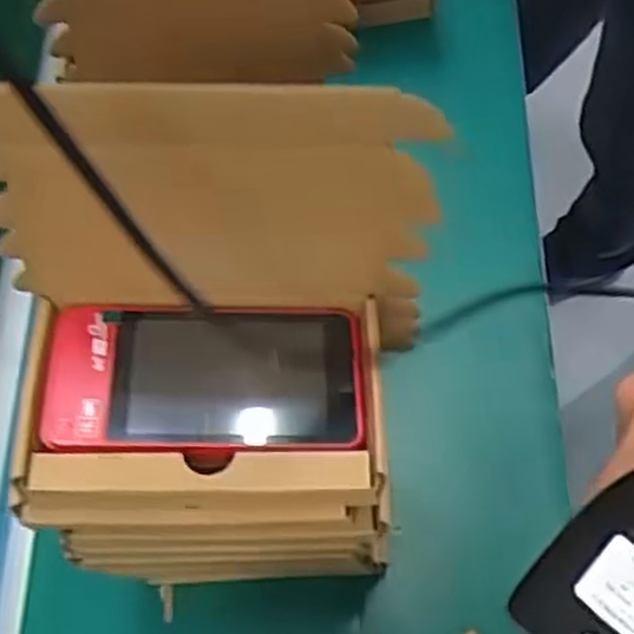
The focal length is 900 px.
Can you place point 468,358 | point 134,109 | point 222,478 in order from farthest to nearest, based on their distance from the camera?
point 468,358
point 222,478
point 134,109

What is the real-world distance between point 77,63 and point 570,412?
0.47 metres

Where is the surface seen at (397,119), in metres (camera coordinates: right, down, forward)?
(0.026, -0.063, 0.286)

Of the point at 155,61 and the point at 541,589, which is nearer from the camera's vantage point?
the point at 541,589

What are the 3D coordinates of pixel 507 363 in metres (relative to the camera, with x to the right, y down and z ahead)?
(0.111, 0.027, 0.527)

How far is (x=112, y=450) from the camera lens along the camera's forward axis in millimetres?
322

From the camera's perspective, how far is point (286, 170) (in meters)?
0.30

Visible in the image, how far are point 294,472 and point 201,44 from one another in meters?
0.26

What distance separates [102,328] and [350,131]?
0.13 meters

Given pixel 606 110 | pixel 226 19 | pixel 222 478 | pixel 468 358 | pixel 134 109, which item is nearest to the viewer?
pixel 134 109

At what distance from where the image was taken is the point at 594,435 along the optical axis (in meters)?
0.73

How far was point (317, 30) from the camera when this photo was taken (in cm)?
47.2

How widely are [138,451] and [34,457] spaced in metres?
0.04

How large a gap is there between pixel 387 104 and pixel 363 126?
11mm

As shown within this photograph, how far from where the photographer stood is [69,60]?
1.575ft

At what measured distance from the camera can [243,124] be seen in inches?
11.14

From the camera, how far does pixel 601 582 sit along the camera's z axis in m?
0.28

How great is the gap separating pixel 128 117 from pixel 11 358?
0.28m

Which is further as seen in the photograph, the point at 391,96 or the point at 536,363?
the point at 536,363

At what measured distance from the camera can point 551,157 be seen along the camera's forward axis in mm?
1315

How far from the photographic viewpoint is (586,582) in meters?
0.29

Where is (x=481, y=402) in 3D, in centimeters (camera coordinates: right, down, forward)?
(9.7, 5.0, 53.1)

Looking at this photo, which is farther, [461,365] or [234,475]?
[461,365]
